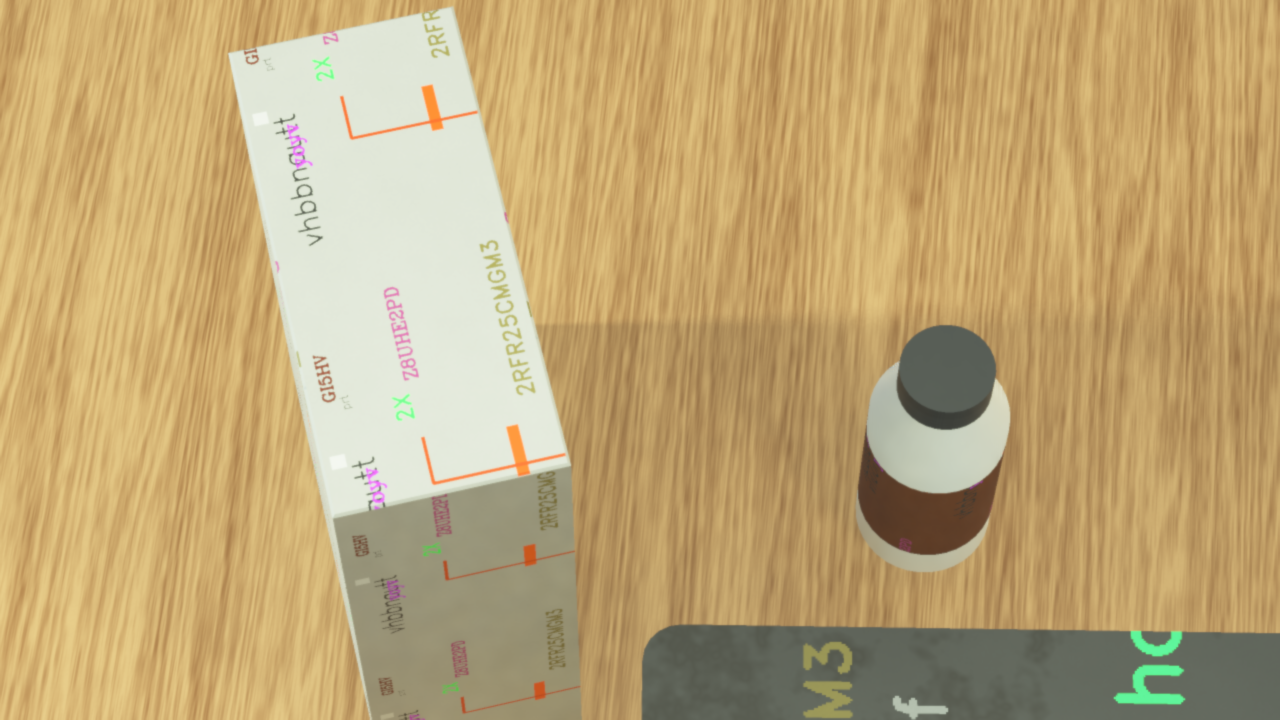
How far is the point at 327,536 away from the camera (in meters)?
1.204

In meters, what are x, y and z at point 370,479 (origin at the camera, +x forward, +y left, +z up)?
(0.983, 0.074, -0.033)

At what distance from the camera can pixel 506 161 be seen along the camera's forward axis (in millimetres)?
1266

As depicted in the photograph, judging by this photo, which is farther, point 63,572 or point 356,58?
point 63,572

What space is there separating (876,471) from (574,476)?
11.6cm

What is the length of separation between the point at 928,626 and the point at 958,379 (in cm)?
11.7

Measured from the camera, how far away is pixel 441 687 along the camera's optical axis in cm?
111.1

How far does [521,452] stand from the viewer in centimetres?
98.6

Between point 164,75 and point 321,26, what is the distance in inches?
2.31

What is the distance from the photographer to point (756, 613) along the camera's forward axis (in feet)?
3.911

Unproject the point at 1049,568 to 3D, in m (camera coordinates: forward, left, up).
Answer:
(1.199, -0.136, -0.069)

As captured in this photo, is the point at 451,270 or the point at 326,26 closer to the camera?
the point at 451,270

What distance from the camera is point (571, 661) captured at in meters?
1.118

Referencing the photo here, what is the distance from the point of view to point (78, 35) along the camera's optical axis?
1.289 m

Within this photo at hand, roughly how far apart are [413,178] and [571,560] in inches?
4.75

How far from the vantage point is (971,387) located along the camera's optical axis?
110.6cm

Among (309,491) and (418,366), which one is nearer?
(418,366)
